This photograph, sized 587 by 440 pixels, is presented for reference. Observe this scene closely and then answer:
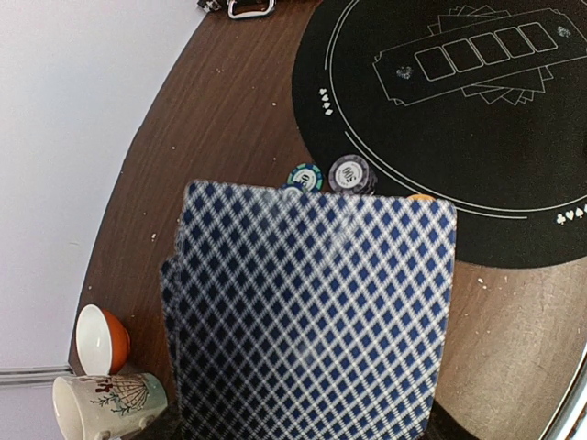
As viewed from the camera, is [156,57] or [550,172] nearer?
[550,172]

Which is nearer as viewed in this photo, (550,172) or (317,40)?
(550,172)

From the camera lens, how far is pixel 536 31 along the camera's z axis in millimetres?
239

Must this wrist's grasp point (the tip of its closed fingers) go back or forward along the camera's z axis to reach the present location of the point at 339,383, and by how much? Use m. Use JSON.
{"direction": "back", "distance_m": 0.034}

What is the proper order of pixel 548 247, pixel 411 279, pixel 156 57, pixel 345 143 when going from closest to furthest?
1. pixel 411 279
2. pixel 548 247
3. pixel 345 143
4. pixel 156 57

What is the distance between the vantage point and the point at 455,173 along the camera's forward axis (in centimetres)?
26.0

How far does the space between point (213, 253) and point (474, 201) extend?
257mm

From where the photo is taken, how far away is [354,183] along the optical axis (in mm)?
276

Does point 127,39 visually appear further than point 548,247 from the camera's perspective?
Yes

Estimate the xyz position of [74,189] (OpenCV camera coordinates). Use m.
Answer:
(-0.406, -0.071, 0.445)

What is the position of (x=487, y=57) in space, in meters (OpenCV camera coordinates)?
(0.204, -0.189, 0.262)

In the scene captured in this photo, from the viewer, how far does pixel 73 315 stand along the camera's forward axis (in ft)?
1.659

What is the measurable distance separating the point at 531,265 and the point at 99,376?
0.484m

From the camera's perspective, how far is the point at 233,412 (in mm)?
61

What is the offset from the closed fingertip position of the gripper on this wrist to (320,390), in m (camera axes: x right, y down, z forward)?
(0.003, -0.018, -0.034)

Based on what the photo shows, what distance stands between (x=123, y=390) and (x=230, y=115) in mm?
388

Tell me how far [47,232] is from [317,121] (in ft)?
1.631

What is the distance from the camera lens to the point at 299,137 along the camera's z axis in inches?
13.48

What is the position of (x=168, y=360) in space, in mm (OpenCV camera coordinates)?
(-180, 177, 363)

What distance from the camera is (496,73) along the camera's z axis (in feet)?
0.839

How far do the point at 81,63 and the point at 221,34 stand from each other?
25.1cm

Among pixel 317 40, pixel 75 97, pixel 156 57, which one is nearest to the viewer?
pixel 317 40

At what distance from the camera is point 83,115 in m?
0.412

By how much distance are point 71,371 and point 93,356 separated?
0.801 feet

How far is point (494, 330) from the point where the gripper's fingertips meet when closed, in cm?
21.2

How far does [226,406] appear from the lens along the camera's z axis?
0.201ft

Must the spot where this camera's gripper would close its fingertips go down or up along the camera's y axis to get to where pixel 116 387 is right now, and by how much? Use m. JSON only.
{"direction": "down", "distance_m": 0.141}
